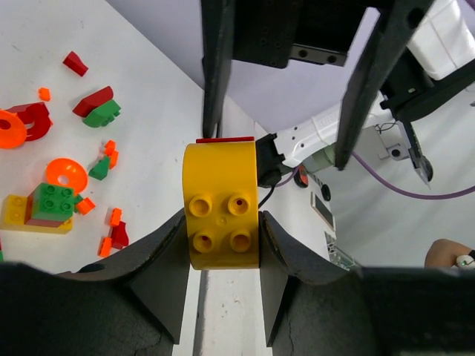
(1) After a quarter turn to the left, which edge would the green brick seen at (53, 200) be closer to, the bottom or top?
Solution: bottom
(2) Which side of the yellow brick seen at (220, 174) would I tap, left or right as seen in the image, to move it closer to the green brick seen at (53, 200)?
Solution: right
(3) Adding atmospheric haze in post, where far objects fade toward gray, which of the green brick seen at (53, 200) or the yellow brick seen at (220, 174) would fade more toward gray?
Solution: the green brick
